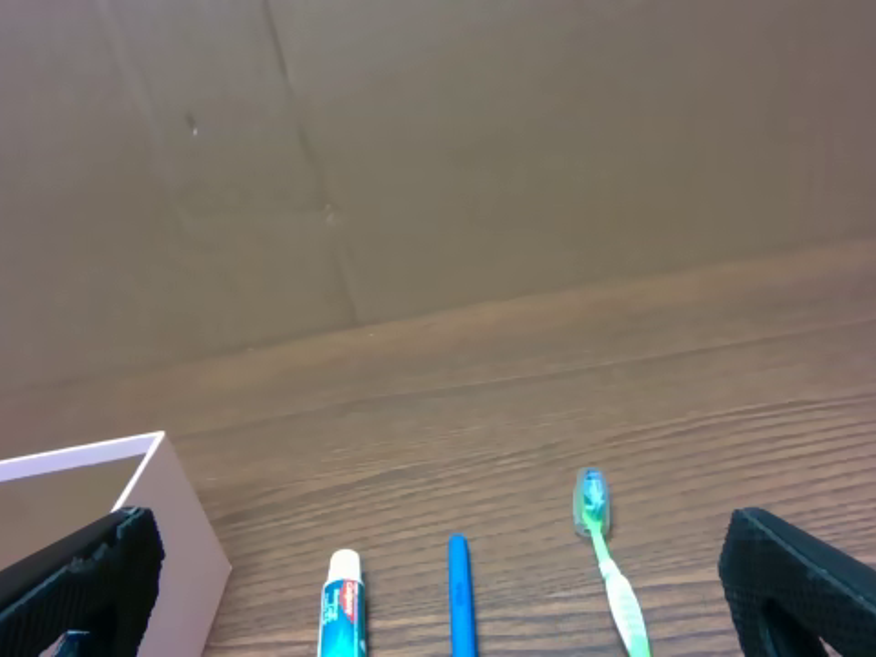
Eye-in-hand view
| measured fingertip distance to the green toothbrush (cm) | 25.4 |
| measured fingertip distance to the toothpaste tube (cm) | 23.0 |
